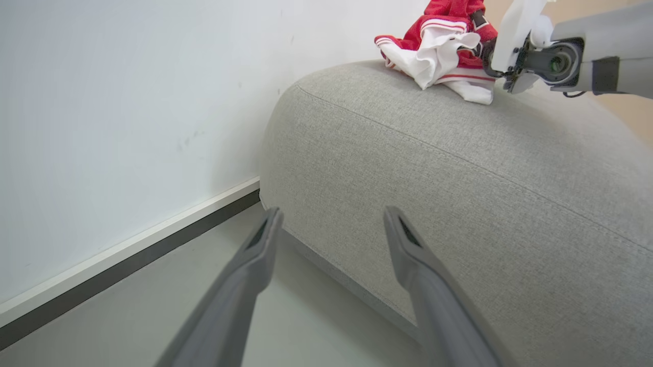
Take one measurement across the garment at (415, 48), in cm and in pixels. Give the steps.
Physical size ≈ 12.7 cm
Opposite edges: (379, 47), (480, 52)
Size in pixels = sqrt((480 - 379)^2 + (52 - 47)^2) = 101 px
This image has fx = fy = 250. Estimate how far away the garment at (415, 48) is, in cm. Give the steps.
Distance = focal length * physical size / size in pixels = 250 * 12.7 / 101 = 31.4 cm
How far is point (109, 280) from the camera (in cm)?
39.5
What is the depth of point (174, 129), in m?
0.373
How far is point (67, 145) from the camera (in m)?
0.277
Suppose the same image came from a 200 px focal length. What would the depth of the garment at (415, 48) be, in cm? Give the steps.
Distance = focal length * physical size / size in pixels = 200 * 12.7 / 101 = 25.1 cm
